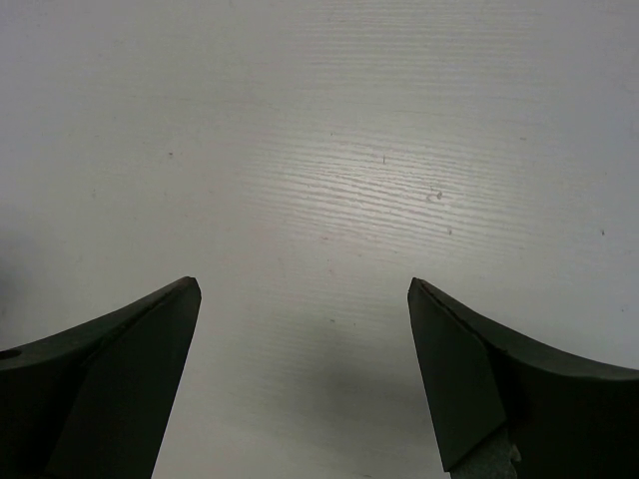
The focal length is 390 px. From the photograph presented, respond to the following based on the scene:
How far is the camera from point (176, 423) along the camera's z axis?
27.0 cm

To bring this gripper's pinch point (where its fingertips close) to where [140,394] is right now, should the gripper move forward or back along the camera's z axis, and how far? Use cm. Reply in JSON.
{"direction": "back", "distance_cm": 4.7}

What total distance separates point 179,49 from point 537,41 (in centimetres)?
23.8

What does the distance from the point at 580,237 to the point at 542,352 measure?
0.565 ft

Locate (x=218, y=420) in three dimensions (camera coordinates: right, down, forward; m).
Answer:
(-0.069, 0.118, 0.263)

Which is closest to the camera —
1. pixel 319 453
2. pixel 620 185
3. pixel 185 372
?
pixel 620 185

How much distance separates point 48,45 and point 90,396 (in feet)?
1.129

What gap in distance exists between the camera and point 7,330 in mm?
305

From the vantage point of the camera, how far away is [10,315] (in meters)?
0.306

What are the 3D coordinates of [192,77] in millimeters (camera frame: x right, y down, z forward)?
(-92, -121, 279)

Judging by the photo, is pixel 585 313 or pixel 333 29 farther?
pixel 333 29

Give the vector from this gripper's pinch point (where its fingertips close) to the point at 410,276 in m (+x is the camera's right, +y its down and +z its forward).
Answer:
(0.062, 0.003, 0.089)

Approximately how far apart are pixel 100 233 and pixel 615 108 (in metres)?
0.345

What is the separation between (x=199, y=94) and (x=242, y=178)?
2.79 inches

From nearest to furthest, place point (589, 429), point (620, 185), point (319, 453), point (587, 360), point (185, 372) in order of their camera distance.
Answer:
point (589, 429), point (587, 360), point (620, 185), point (319, 453), point (185, 372)

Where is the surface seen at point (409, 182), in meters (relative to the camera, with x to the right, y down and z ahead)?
(0.056, -0.039, 0.241)

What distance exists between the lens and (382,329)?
0.241 meters

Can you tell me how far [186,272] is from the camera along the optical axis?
273 mm

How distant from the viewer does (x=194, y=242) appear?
0.273 meters

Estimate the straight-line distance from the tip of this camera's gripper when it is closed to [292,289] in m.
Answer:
0.107

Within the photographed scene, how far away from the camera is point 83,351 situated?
0.258 ft

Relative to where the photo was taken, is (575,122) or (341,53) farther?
(341,53)

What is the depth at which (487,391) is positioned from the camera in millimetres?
83

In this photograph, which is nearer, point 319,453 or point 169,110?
point 319,453

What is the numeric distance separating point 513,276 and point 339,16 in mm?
199

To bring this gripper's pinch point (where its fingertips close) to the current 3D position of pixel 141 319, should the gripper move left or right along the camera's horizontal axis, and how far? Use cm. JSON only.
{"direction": "left", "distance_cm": 4.1}

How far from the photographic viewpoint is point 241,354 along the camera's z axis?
10.28 inches
